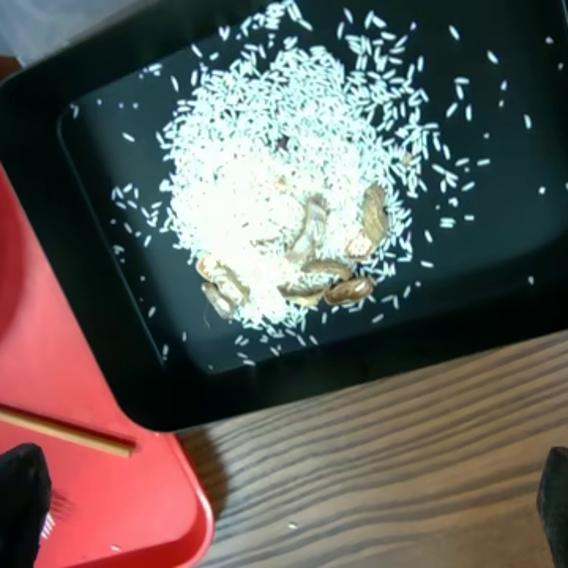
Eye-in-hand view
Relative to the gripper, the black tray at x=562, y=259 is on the right.
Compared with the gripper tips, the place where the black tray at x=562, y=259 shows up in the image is higher.
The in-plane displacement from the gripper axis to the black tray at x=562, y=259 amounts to 130 mm to the right and 22 mm down.
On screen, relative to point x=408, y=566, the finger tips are higher.
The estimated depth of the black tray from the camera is 249 mm.
